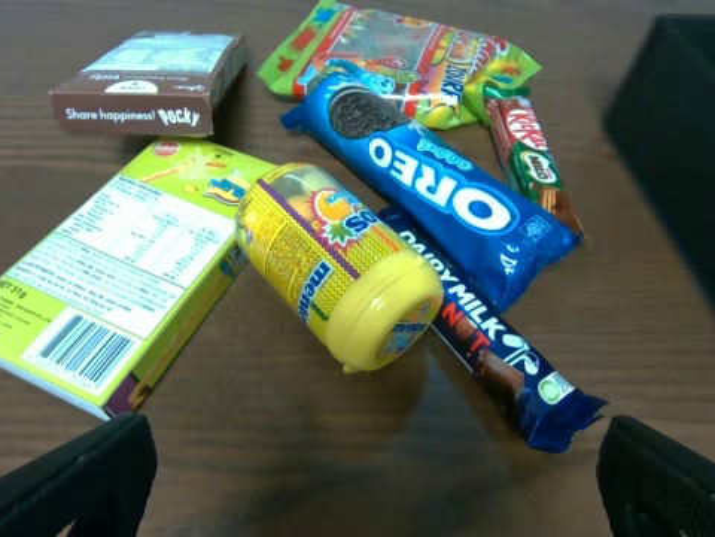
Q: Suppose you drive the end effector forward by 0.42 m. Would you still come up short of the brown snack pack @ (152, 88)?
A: No
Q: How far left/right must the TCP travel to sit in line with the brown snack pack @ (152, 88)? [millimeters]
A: Around 112 mm to the left.
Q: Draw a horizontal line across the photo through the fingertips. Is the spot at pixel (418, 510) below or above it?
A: In the photo, the spot at pixel (418, 510) is below the fingertips.
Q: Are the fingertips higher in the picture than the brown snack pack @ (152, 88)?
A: No.
